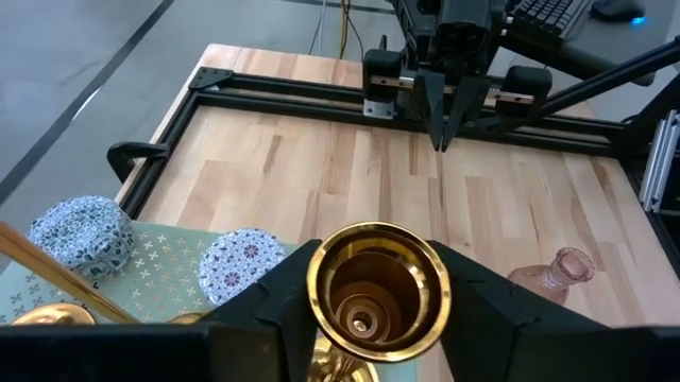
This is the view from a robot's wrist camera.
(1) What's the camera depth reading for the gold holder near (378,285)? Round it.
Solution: Roughly 4 inches
